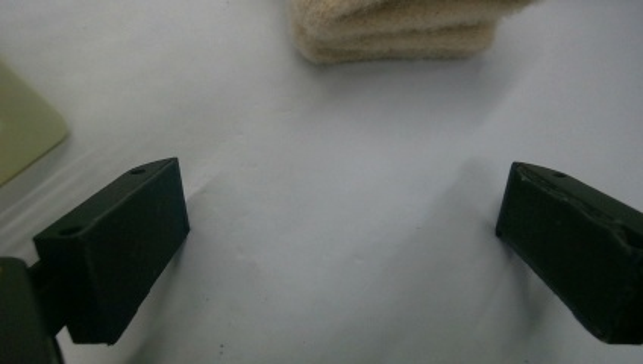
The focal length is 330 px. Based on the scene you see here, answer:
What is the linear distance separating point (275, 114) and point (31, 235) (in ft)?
0.264

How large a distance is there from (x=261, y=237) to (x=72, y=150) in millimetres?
69

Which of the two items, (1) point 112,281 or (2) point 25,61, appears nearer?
(1) point 112,281

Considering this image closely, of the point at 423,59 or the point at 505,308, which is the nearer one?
the point at 505,308

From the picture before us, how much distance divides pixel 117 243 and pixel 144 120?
0.063 metres

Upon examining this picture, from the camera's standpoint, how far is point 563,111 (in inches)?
4.69

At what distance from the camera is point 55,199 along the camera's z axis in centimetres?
9.9

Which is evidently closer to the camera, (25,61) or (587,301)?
(587,301)

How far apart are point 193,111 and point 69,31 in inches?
2.57

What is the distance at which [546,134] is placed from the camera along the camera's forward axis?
0.115 meters

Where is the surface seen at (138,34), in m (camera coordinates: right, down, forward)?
(-0.071, -0.058, 0.127)

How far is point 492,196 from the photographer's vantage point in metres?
0.104

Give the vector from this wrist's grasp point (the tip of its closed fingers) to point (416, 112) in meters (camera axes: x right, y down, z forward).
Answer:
(0.024, -0.026, 0.005)

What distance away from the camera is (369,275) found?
92mm

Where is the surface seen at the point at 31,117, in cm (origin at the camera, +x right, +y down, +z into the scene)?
(-8.4, -1.9, 9.5)

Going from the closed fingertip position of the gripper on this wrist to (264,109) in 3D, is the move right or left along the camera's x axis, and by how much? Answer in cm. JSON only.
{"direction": "left", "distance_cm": 3.0}

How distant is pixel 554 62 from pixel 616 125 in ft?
0.106

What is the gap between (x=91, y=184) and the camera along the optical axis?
0.332ft

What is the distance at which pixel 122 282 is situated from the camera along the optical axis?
6.3 cm

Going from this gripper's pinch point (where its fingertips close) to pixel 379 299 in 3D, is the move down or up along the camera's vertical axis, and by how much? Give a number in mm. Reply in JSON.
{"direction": "down", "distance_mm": 30}

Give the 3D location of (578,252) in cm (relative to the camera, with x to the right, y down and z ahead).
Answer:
(4.9, 1.3, 6.2)

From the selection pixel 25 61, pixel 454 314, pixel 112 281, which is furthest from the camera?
pixel 25 61

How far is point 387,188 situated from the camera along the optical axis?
0.103m

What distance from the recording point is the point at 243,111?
0.114 m

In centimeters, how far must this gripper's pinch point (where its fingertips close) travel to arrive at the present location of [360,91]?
3.6

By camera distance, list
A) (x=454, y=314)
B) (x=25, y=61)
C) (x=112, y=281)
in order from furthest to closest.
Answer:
(x=25, y=61) > (x=454, y=314) > (x=112, y=281)
